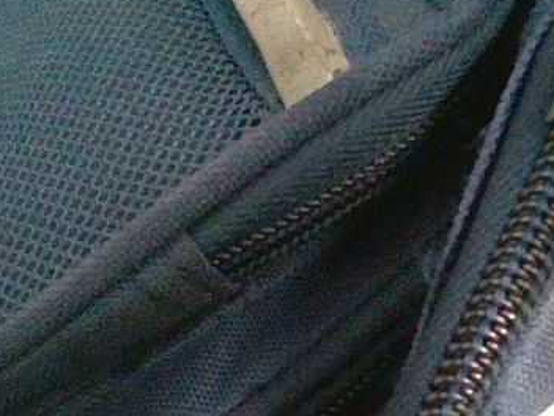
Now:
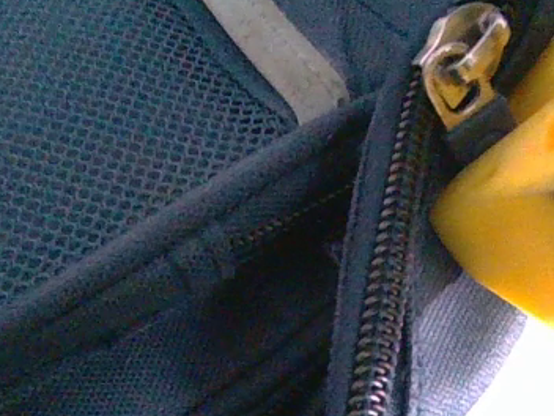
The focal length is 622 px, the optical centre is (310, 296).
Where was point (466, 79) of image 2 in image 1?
moved
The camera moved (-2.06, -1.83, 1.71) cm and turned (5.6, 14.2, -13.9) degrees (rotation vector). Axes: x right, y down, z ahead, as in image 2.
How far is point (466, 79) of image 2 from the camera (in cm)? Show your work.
Match in image 1: it moved, so can't triangulate
Estimated depth ≈ 7.9 cm
